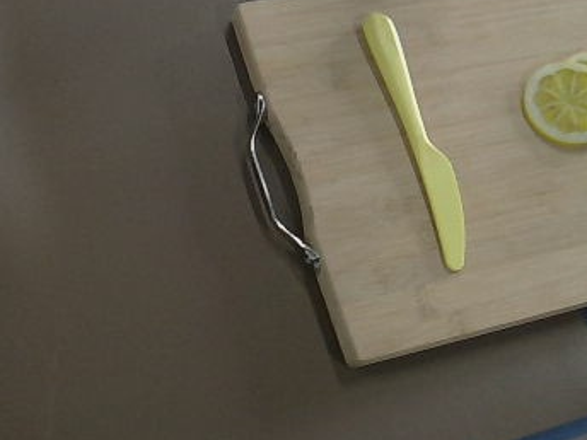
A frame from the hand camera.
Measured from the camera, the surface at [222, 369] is 17.4 in away.
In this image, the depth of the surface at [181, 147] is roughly 18.9 in.
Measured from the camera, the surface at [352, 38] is 20.5 in away.
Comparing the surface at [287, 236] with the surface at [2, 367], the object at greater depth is the surface at [287, 236].
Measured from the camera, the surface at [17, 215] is 17.3 in away.
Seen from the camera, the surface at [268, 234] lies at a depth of 18.8 in.
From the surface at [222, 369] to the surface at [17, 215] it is 5.7 in.
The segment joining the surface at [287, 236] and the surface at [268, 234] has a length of 0.5 in.
